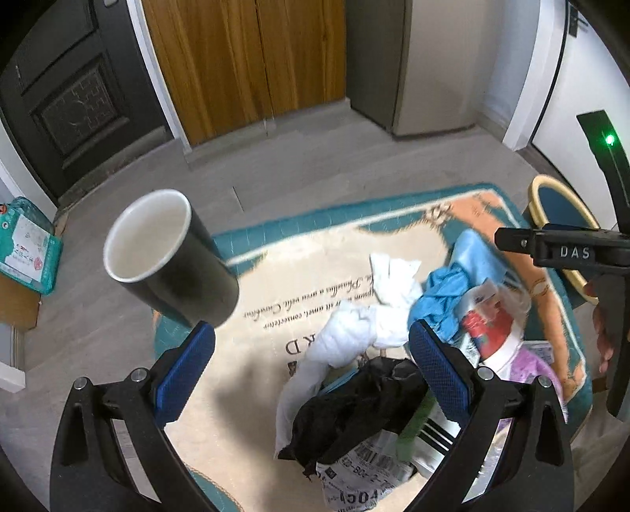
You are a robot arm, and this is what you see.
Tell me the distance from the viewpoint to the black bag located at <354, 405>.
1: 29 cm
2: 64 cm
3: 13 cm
3
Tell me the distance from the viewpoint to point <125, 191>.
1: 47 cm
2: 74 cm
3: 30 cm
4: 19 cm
2
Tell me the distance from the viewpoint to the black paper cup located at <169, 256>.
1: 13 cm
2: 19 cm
1
